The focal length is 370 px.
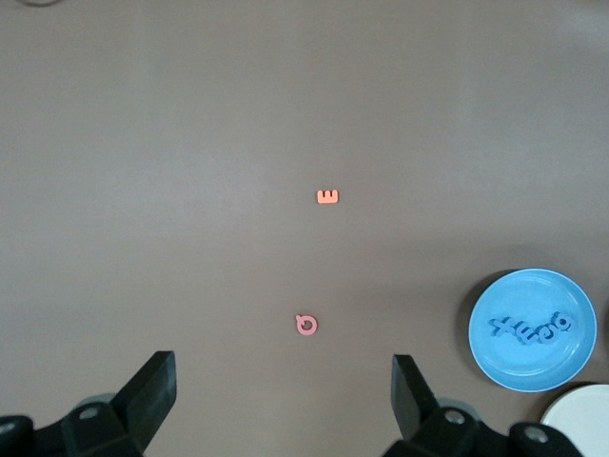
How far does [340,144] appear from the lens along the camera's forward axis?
59.2 cm

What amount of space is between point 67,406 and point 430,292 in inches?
25.54

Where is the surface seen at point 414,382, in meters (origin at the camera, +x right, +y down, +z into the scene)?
(0.037, 0.051, 0.126)

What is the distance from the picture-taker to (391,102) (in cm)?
58.5

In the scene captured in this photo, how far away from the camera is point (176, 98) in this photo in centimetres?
59.5

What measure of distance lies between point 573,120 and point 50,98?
2.771ft

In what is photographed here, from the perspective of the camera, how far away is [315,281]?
60.5 centimetres

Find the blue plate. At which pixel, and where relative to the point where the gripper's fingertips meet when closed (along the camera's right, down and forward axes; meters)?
(497,359), offset (0.320, 0.145, 0.433)

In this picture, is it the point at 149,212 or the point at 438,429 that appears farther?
the point at 149,212

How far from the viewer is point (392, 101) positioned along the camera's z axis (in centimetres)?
58.5

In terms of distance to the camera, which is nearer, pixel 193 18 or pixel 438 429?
pixel 438 429

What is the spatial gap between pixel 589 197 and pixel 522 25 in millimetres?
292

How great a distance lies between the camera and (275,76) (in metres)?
0.588

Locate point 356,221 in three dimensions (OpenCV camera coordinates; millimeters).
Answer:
(79, -18, 598)

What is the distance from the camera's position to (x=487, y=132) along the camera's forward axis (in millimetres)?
584

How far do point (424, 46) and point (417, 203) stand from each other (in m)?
0.248

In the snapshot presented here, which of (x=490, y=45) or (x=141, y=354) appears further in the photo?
(x=141, y=354)

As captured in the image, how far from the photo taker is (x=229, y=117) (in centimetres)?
59.4
